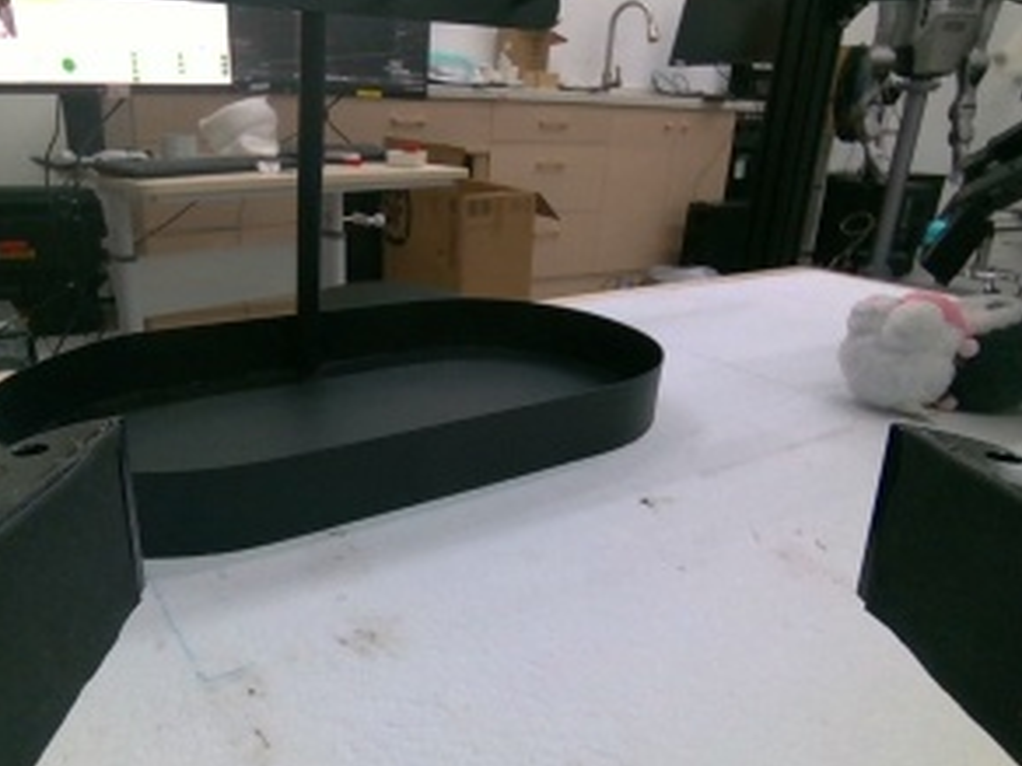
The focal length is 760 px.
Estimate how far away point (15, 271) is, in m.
2.428
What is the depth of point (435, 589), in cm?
22.3
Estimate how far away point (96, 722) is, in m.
0.171
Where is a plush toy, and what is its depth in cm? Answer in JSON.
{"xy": [939, 351], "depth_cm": 35.1}
